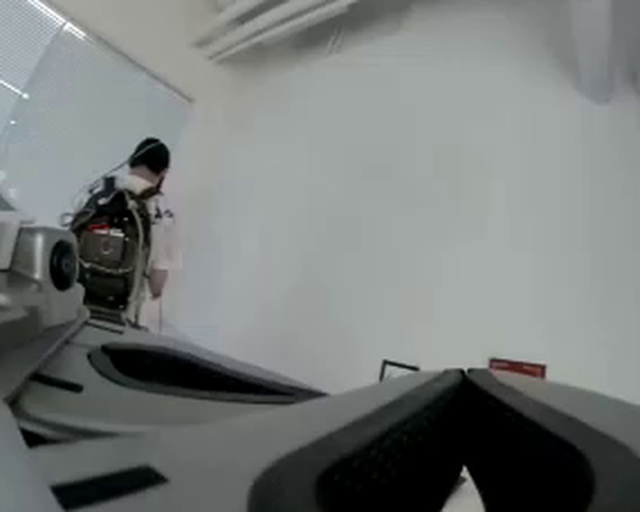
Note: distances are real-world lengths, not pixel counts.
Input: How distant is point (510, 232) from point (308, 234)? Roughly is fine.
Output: Best guess: 1.1 metres.
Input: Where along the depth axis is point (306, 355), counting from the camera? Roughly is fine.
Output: Roughly 1.6 metres from the viewpoint.
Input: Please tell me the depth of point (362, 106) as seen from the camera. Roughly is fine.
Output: About 1.9 metres from the camera.
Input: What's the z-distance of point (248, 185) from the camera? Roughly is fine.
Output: It's 2.5 metres away.
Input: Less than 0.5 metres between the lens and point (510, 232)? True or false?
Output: False
